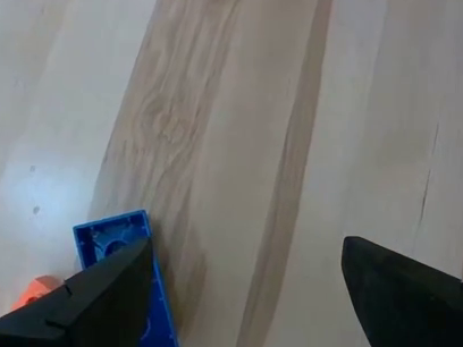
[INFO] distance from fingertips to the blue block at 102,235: 7.9 cm.
